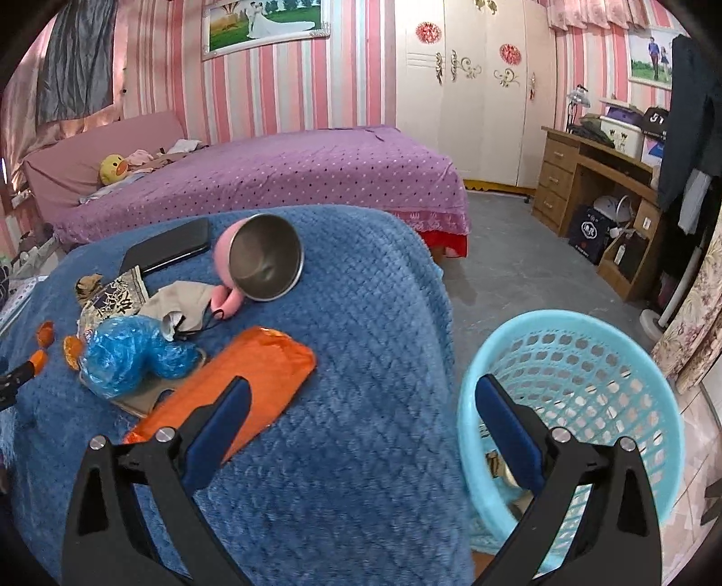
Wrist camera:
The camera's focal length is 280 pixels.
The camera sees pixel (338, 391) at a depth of 17.2 cm.
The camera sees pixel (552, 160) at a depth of 146.5 cm.
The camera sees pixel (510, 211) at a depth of 186.5 cm.
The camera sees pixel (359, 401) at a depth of 16.6 cm.
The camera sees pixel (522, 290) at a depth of 107.6 cm.
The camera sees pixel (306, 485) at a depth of 12.2 cm.
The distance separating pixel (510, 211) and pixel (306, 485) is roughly 223.4 cm.
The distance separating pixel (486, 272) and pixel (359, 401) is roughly 118.7 cm.
